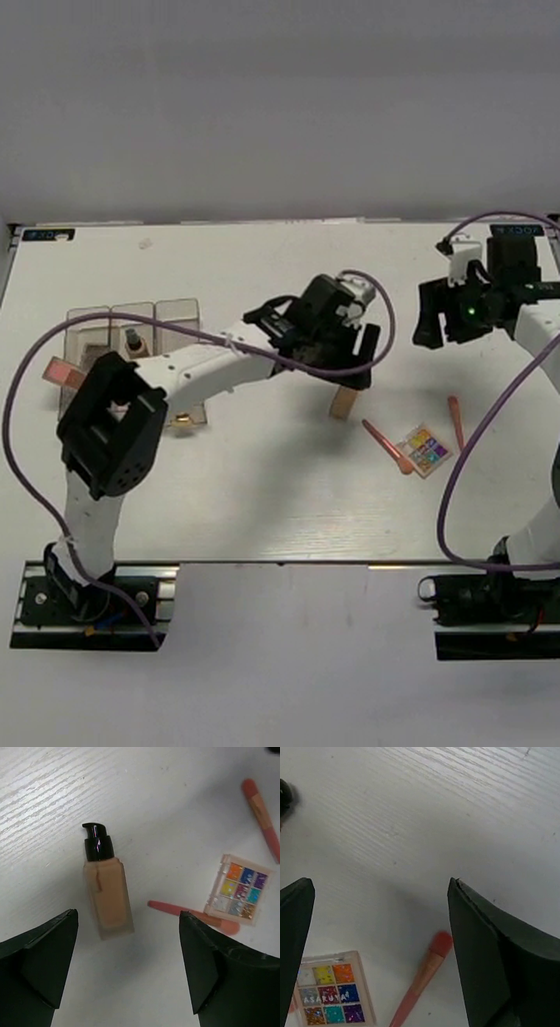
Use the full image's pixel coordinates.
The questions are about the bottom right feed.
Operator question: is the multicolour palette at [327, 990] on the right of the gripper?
No
